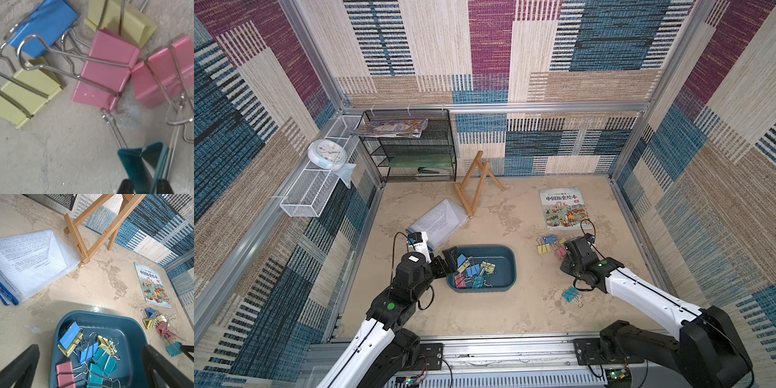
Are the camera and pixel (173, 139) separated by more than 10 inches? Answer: No
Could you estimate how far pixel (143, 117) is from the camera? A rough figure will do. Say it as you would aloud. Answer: Six inches
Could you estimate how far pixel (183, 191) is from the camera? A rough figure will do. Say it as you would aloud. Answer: Five inches
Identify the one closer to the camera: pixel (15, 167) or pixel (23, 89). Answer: Pixel (23, 89)
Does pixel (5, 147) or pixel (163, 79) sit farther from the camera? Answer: Pixel (5, 147)
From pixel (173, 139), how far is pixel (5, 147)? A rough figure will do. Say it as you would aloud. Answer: Six inches
